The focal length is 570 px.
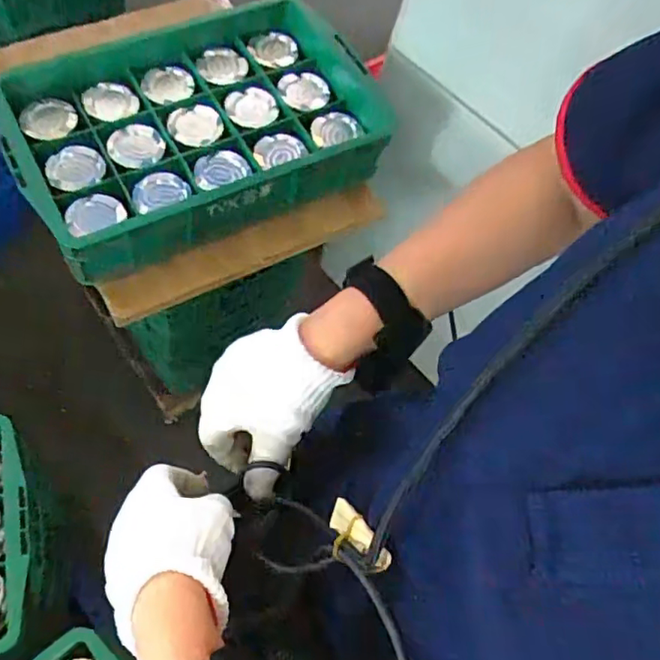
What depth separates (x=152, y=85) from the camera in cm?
82.8

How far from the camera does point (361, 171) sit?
855mm

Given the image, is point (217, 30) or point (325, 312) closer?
point (325, 312)

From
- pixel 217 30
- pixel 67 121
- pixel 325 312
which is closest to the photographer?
pixel 325 312

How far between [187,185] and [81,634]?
0.607 meters

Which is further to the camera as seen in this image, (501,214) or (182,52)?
(182,52)

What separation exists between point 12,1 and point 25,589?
1156mm

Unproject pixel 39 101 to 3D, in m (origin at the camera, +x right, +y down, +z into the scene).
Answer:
(-0.400, -0.312, 0.745)

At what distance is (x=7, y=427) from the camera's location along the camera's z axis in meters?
0.757

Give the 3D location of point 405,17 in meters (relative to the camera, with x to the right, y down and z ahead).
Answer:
(0.099, -0.448, 0.880)

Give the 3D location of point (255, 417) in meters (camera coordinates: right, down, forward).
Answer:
(-0.055, 0.063, 0.399)

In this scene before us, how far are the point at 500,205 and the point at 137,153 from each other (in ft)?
1.809

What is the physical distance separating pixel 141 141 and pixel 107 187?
91 mm

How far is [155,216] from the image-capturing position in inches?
27.63

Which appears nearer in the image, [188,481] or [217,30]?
[188,481]

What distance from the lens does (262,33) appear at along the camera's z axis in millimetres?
889

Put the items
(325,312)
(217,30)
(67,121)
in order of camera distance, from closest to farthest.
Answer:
1. (325,312)
2. (67,121)
3. (217,30)

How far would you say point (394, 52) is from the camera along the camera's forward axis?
93.0 cm

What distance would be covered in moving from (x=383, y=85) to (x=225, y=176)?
0.294 meters

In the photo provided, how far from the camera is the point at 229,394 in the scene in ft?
1.359

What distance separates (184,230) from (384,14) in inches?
37.02

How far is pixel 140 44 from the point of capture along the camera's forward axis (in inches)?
31.71

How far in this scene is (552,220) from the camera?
1.305 feet
